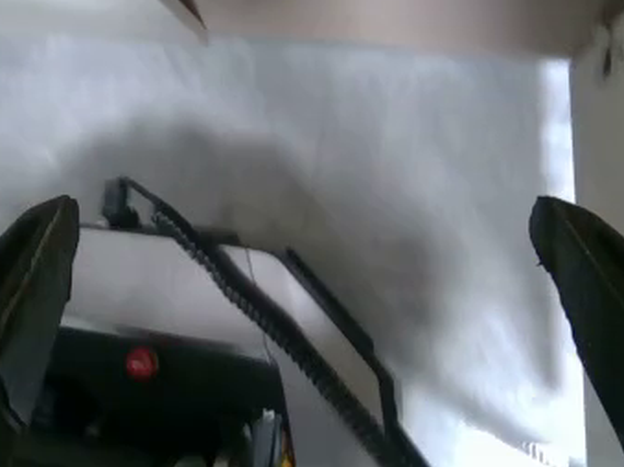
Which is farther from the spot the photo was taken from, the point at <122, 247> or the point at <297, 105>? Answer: The point at <297, 105>.
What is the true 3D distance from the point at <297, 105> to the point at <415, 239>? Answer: 8.7 inches.
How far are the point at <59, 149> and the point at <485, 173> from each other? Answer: 22.0 inches.
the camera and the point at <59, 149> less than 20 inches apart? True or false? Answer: False.
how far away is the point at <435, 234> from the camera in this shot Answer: 28.7 inches.
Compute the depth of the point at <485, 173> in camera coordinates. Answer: 28.2 inches.
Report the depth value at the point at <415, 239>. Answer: 28.8 inches.
